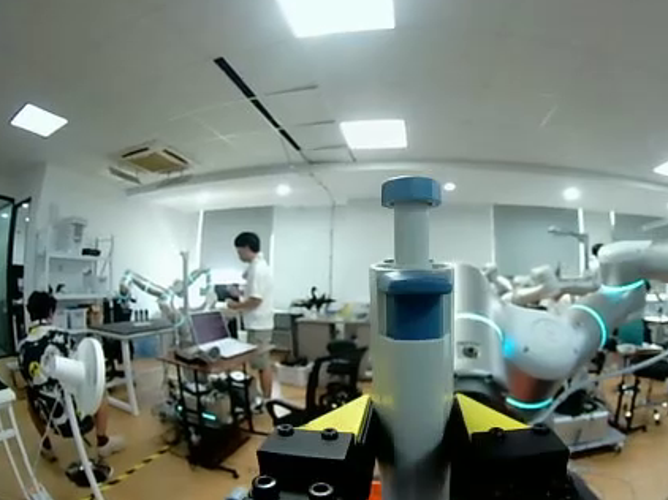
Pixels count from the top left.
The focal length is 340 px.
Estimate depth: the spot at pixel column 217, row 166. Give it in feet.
About 13.4 ft.
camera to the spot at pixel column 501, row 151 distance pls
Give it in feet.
Approximately 10.6 ft.
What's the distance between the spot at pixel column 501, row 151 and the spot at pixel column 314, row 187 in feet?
Estimated: 8.3 ft.
